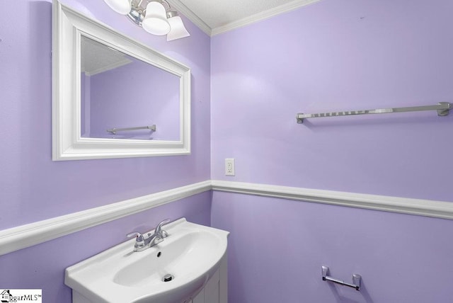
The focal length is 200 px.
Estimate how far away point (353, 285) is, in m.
1.009
